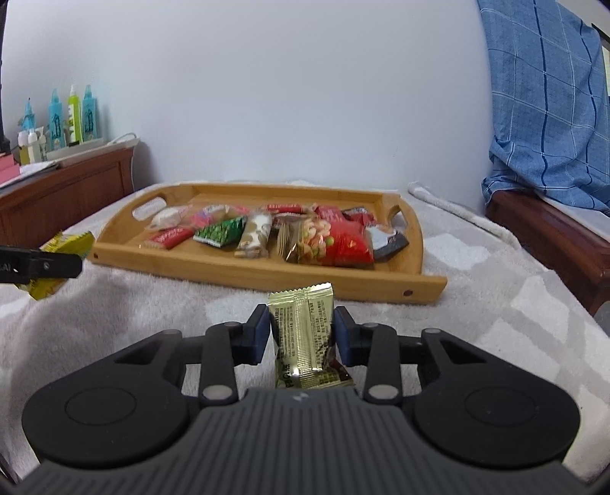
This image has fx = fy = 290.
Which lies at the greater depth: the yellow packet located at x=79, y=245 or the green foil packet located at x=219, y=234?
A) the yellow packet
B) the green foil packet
B
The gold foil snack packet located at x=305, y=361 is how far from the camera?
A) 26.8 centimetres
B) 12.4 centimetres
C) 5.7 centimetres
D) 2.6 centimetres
B
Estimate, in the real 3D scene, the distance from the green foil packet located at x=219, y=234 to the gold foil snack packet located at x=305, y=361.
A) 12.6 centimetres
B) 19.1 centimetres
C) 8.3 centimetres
B
